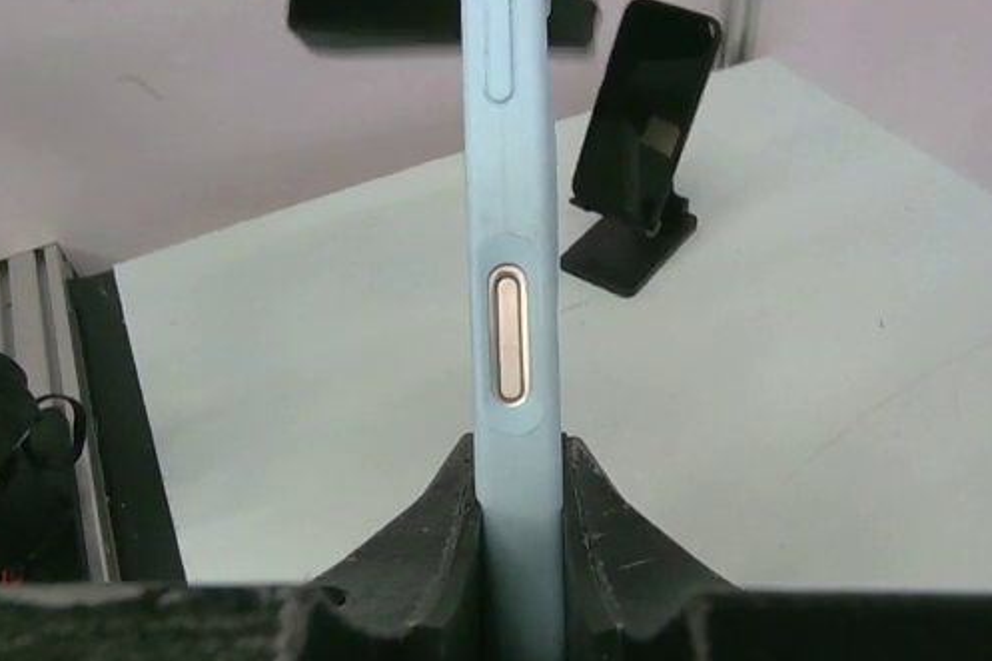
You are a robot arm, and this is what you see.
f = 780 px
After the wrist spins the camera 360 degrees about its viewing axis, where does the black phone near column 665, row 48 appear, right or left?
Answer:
Right.
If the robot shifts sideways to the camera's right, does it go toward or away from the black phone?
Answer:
Toward.
